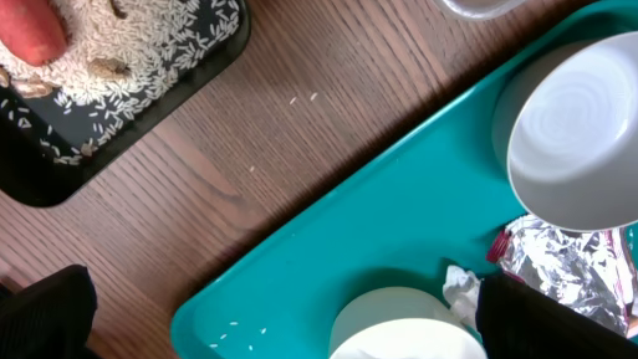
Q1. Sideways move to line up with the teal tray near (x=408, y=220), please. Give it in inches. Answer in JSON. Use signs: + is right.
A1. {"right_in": 3.5}

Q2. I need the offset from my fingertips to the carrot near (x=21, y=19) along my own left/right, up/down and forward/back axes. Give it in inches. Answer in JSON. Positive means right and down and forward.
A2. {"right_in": -5.5, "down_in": -1.5, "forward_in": 5.8}

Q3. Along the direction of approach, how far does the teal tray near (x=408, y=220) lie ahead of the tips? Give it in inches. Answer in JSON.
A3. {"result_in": 6.7}

